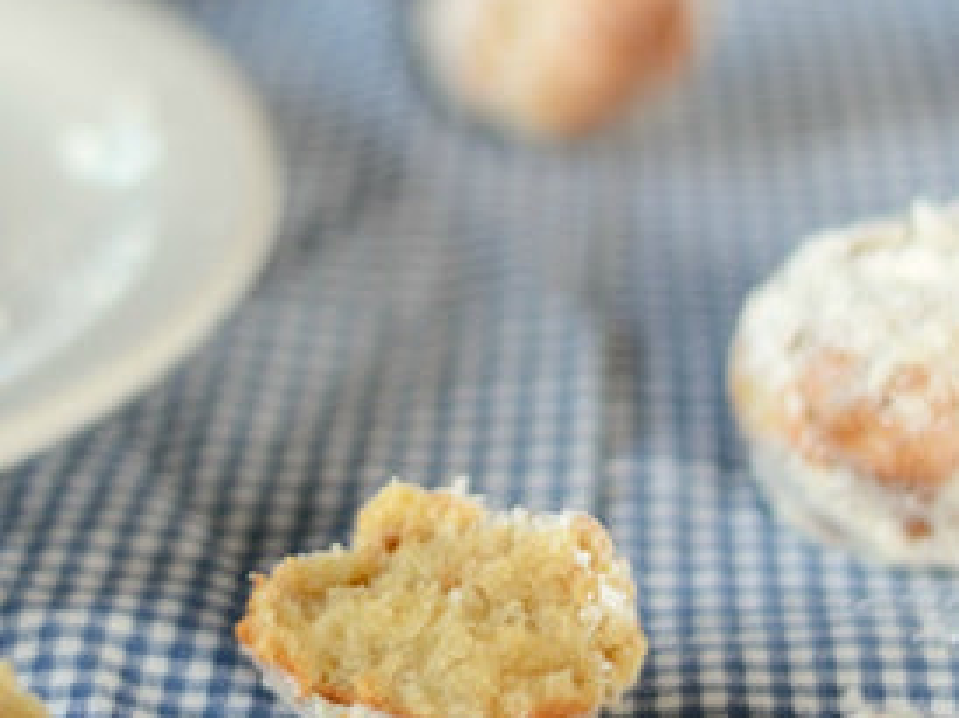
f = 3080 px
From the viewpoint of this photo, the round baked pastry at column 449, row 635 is 333 mm away.
